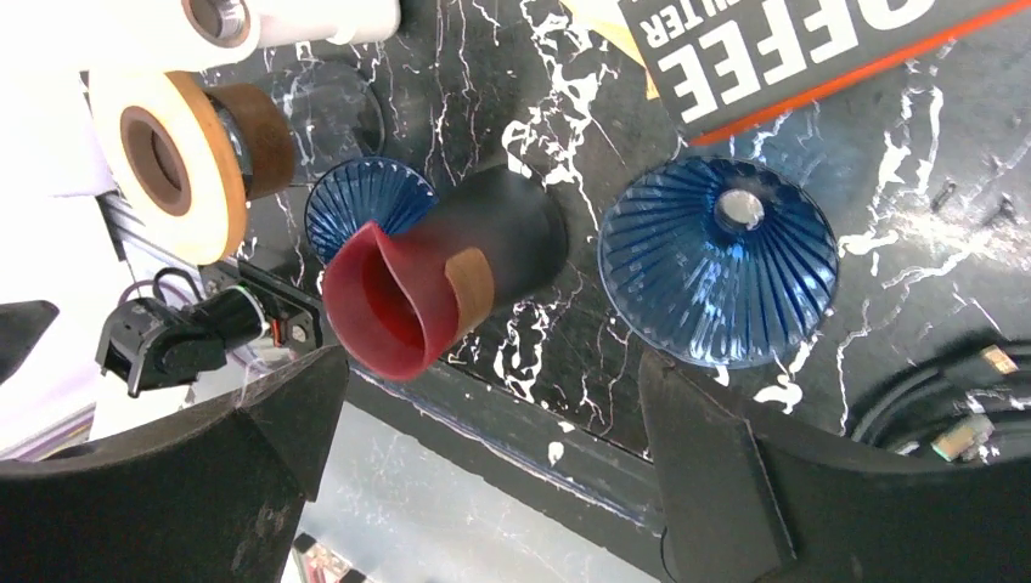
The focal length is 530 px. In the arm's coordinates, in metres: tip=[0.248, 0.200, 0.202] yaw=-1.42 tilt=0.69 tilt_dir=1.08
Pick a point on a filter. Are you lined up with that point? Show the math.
Filter: at (717, 248)
Going straight down, the gripper lands at: (639, 233)
Gap right in the image ≈ 0.026 m
Gap up in the image ≈ -0.019 m
Image right, in the arm's axes = (cos(yaw), sin(yaw)) = (cos(-1.42), sin(-1.42)) = (0.150, -0.989)
Image up, in the arm's axes = (-sin(yaw), cos(yaw)) = (0.989, 0.150)
Move = gap right × image right + gap up × image up = 0.026 × (0.150, -0.989) + (-0.019) × (0.989, 0.150) = (-0.015, -0.029) m
New position = tip + move = (0.248, 0.200) + (-0.015, -0.029) = (0.233, 0.171) m
Length of the move = √((-0.015)² + (-0.029)²) = 0.033 m
Lined up (within 0.02 m)? 0.033 ≥ 0.02, so no
